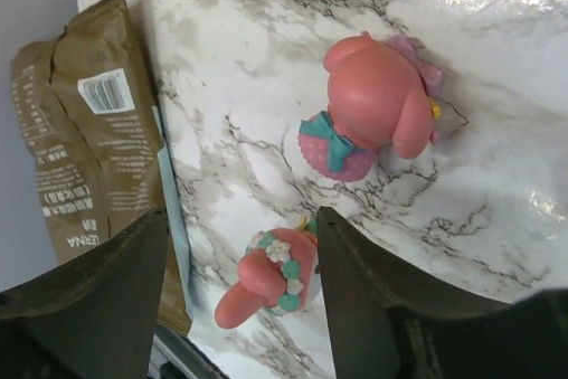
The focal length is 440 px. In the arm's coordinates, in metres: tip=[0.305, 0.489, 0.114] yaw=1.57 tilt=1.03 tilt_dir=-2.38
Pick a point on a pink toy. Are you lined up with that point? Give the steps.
Pink toy: at (384, 89)
Where the gripper would land if it went straight down: (395, 174)
Gap right in the picture ≈ 0.016 m (as if seen from straight overhead; perspective puts the point's pixel left of the landing spot)
Gap up in the picture ≈ 0.041 m
Picture right, in the arm's axes = (cos(yaw), sin(yaw)) = (cos(1.57), sin(1.57)) = (0.001, 1.000)
Picture up, in the arm's axes = (-sin(yaw), cos(yaw)) = (-1.000, 0.001)
Move = gap right · picture right + gap up · picture up = 0.016 · (0.001, 1.000) + 0.041 · (-1.000, 0.001) = (-0.041, 0.016) m
New position = tip + move = (0.305, 0.489) + (-0.041, 0.016) = (0.264, 0.505) m
Length of the move = √((-0.041)² + 0.016²) = 0.044 m
Lined up (within 0.02 m)? 0.044 ≥ 0.02, so no
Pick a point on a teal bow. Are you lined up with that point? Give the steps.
Teal bow: at (341, 147)
Where the gripper would land if it went straight down: (395, 174)
Gap right in the picture ≈ -0.007 m
Gap up in the picture ≈ 0.016 m
Picture right, in the arm's axes = (cos(yaw), sin(yaw)) = (cos(1.57), sin(1.57)) = (0.001, 1.000)
Picture up, in the arm's axes = (-sin(yaw), cos(yaw)) = (-1.000, 0.001)
Move = gap right · picture right + gap up · picture up = -0.007 · (0.001, 1.000) + 0.016 · (-1.000, 0.001) = (-0.016, -0.007) m
New position = tip + move = (0.305, 0.489) + (-0.016, -0.007) = (0.289, 0.482) m
Length of the move = √((-0.016)² + (-0.007)²) = 0.017 m
Lined up (within 0.02 m)? 0.017 < 0.02, so yes
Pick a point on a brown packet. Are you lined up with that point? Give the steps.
Brown packet: at (83, 95)
Where the gripper would land if it went straight down: (395, 174)
Gap right in the picture ≈ -0.255 m
Gap up in the picture ≈ 0.032 m
Picture right, in the arm's axes = (cos(yaw), sin(yaw)) = (cos(1.57), sin(1.57)) = (0.001, 1.000)
Picture up, in the arm's axes = (-sin(yaw), cos(yaw)) = (-1.000, 0.001)
Move = gap right · picture right + gap up · picture up = -0.255 · (0.001, 1.000) + 0.032 · (-1.000, 0.001) = (-0.032, -0.255) m
New position = tip + move = (0.305, 0.489) + (-0.032, -0.255) = (0.273, 0.234) m
Length of the move = √((-0.032)² + (-0.255)²) = 0.257 m
Lined up (within 0.02 m)? 0.257 ≥ 0.02, so no
